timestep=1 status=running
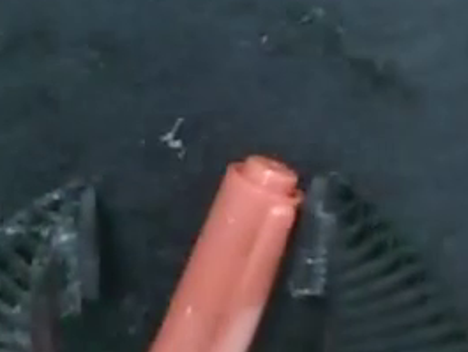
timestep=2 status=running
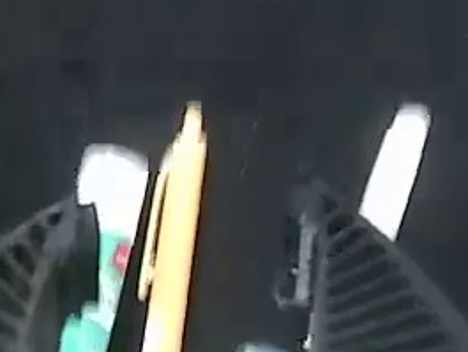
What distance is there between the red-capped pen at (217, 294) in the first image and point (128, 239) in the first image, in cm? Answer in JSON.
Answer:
{"answer_cm": 1.7}
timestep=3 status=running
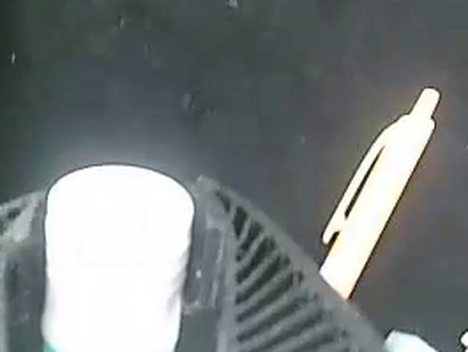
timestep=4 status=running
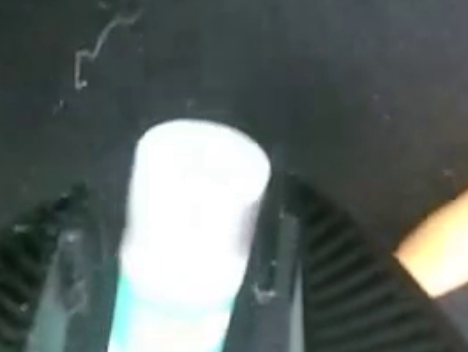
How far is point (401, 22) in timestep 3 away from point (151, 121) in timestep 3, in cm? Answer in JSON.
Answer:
{"answer_cm": 8.8}
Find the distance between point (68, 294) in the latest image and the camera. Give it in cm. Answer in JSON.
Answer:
{"answer_cm": 11.8}
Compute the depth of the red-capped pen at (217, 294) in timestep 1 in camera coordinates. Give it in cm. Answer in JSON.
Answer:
{"answer_cm": 12.5}
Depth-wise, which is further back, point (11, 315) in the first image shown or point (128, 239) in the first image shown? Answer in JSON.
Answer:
{"answer": "point (128, 239) in the first image shown"}
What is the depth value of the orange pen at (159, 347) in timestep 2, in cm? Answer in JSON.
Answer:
{"answer_cm": 23.0}
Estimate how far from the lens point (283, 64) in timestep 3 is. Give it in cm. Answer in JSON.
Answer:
{"answer_cm": 25.2}
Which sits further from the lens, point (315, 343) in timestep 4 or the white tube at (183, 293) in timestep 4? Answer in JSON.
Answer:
{"answer": "white tube at (183, 293) in timestep 4"}
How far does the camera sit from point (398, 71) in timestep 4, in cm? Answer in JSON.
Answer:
{"answer_cm": 12.0}
